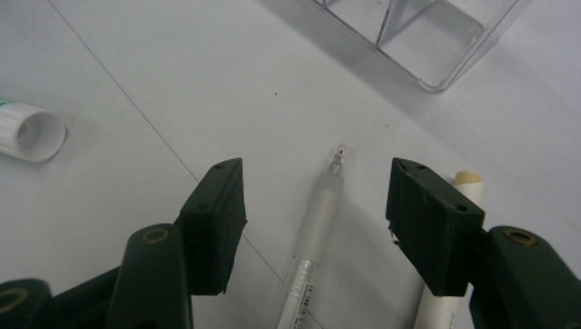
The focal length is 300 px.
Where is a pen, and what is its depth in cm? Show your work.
Position in the image: (315, 226)
Endpoints: (299, 234), (325, 242)
Size in pixels = √((325 − 299)² + (242 − 234)²) = 27 px
Actual size ≈ 1.1 cm
Depth = focal length × actual size ÷ size in pixels = 300 × 1.1 ÷ 27 = 12.2 cm
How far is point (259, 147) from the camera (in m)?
0.148
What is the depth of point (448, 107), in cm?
15.3
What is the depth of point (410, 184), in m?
0.084
